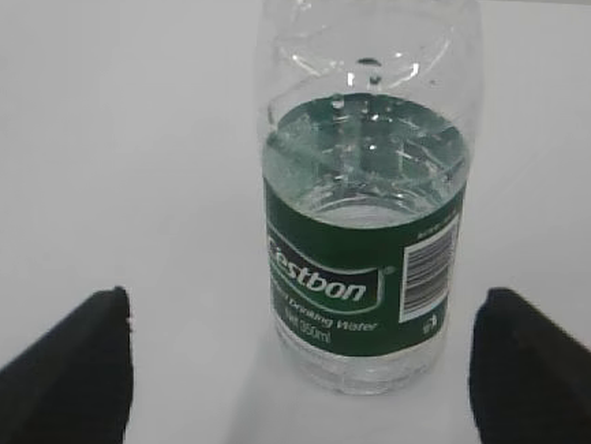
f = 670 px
Given 0.2 meters, is the point at (113, 342) nearer the camera than that? True or false? -> true
Which one is deeper in the image, the point at (556, 219) or the point at (367, 278)? Answer in a sentence. -> Looking at the point at (367, 278) and the point at (556, 219), the one further back is the point at (556, 219).
The point at (549, 153) and the point at (105, 48): which of them is farther from the lens? Answer in a sentence. -> Of the two, the point at (549, 153) and the point at (105, 48), the farther is the point at (105, 48).
Tell me which of the point at (535, 118) and the point at (507, 262) sits nearer to the lens. Answer in a sentence. -> Depth-wise, of the point at (535, 118) and the point at (507, 262), the nearer is the point at (507, 262).
Based on this photo, what's the distance between the point at (549, 153) and the point at (507, 262) in m? Answer in a sentence. -> In the real scene, the point at (549, 153) and the point at (507, 262) are separated by 0.079 meters, point to point.
